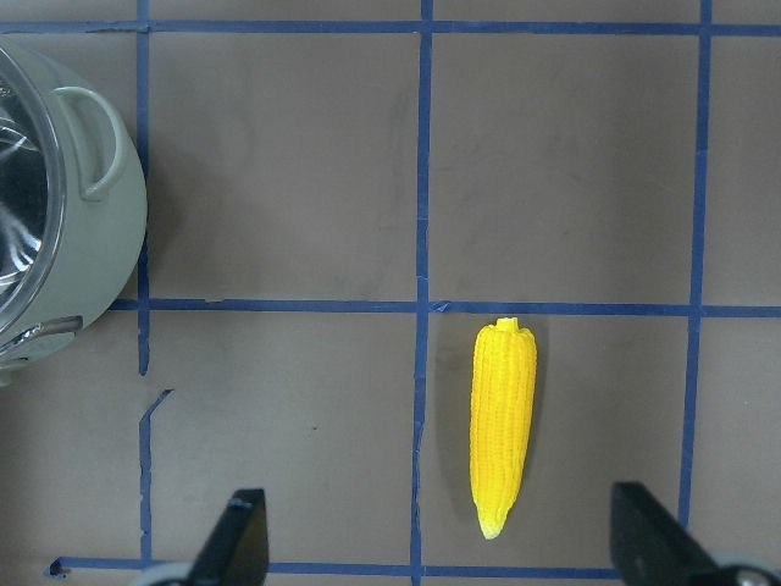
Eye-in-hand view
Q: What lateral correction lines the TCP up with the corn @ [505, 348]? In millimetres, please. Digits only. Count right as positive.
A: 75
Q: Report the distance the corn lies ahead of the fingertips along the gripper's heading. In millimetres, please. Digits only.
A: 291
